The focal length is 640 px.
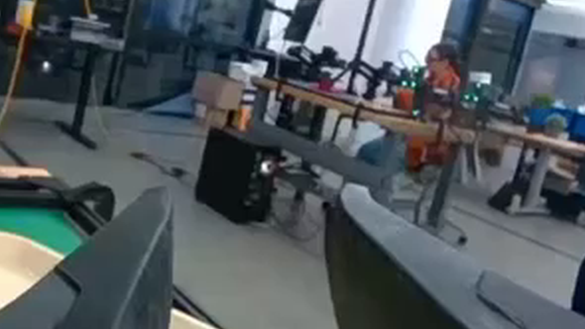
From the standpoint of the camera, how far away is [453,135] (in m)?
3.449

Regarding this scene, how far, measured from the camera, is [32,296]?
6.6cm

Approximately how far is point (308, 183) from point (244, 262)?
2.689ft

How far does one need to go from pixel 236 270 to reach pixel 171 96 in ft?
8.532

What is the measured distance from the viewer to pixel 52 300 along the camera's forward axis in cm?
6.5

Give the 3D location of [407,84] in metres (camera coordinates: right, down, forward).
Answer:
(0.607, -0.440, 3.554)

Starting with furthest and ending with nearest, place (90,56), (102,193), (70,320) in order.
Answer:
(90,56)
(102,193)
(70,320)

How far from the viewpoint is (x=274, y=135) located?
145.83 inches

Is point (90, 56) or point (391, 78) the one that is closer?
point (391, 78)

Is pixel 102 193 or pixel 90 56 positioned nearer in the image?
pixel 102 193

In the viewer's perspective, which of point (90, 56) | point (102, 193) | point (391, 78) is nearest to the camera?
point (102, 193)

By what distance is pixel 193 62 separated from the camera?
5.227 meters

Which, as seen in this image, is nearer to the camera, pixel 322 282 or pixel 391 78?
pixel 322 282

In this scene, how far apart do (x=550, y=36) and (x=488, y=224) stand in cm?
166.9

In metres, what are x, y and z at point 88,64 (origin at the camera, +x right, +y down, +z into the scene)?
(-1.433, -0.701, 4.327)

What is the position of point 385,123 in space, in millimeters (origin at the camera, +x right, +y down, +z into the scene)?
(451, -209, 3286)

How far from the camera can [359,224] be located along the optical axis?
0.094 metres

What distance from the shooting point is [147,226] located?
0.283 ft

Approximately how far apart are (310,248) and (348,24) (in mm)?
1513

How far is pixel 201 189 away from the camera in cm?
372.2

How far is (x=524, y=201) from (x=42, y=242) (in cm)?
518.2

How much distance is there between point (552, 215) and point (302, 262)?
2958 millimetres

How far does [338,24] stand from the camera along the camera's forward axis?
4192mm
